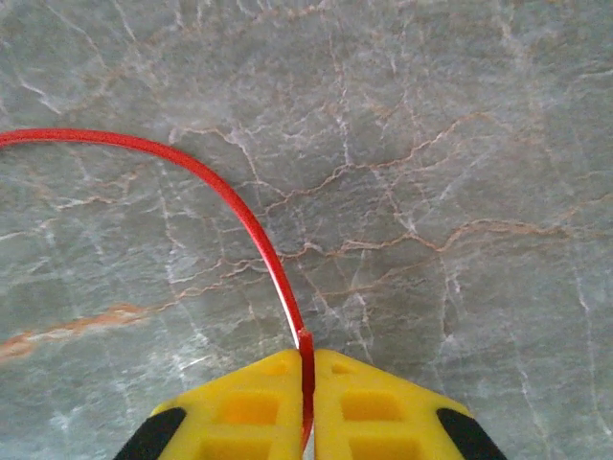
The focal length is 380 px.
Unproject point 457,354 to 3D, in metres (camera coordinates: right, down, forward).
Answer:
(0.038, 0.033, 0.096)

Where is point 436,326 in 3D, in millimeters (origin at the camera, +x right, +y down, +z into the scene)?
(32, 26, 96)

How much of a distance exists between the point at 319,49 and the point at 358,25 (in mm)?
11

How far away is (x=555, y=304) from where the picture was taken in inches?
3.66

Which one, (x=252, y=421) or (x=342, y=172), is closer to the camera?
(x=252, y=421)

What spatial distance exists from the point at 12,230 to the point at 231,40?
0.078 m

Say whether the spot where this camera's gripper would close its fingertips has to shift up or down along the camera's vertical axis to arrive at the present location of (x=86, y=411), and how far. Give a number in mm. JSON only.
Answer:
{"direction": "down", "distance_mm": 18}

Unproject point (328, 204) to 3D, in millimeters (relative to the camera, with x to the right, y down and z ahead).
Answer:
(4, -6, 94)

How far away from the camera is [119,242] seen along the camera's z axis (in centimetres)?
9.9

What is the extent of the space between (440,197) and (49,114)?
0.335ft

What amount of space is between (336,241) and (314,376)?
33mm

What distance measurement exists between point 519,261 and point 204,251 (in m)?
0.080

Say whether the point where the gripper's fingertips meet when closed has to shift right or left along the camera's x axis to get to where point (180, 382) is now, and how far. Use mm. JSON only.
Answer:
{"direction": "left", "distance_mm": 36}

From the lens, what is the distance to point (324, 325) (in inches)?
3.85

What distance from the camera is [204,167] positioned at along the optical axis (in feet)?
0.311

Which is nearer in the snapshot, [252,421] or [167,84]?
[252,421]

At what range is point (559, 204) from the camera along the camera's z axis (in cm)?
9.0

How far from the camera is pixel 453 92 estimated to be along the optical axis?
0.291ft

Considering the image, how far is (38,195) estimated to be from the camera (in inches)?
3.90

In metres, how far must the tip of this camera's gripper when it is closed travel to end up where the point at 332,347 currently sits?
0.008

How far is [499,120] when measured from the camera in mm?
89

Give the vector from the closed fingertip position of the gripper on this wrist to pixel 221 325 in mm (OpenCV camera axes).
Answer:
(-24, -9, 6)

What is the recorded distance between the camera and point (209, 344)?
101mm

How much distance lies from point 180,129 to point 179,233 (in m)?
0.026

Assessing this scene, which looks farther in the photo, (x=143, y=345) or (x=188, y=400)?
(x=143, y=345)
